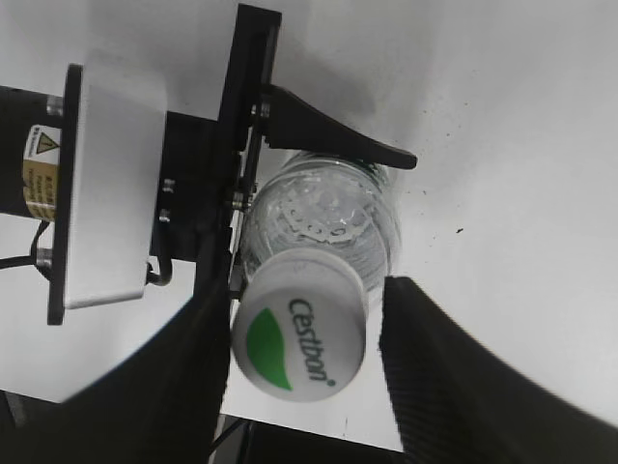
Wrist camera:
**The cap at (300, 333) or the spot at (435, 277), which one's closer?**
the cap at (300, 333)

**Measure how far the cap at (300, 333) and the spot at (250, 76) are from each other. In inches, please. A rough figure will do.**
5 inches

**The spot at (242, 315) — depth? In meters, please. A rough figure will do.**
0.11 meters

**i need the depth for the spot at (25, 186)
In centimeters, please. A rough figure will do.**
19 centimeters

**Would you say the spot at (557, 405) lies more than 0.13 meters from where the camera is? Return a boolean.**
false

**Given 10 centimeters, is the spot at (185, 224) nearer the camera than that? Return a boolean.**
false

